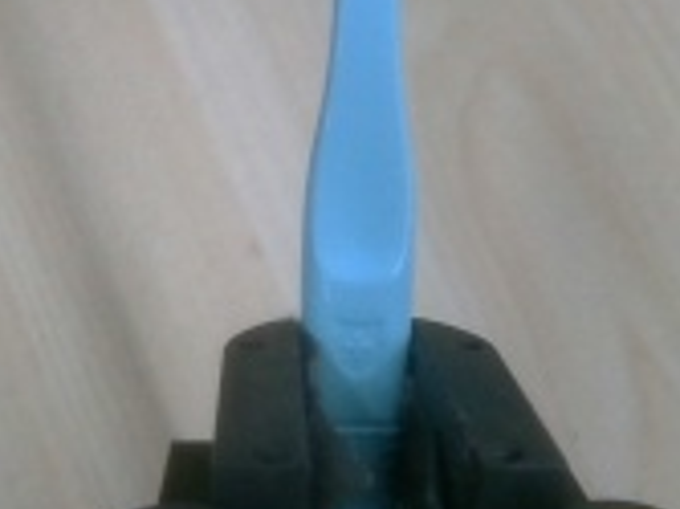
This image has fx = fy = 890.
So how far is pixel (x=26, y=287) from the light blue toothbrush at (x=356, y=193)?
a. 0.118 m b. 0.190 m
a.
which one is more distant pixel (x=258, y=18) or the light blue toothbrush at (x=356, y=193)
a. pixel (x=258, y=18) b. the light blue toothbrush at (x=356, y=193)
a.
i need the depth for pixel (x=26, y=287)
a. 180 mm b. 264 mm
a.
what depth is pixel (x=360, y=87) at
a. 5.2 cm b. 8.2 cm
b.
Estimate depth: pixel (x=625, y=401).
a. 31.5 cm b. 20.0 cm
b.
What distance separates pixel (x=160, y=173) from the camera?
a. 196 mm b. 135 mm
a.
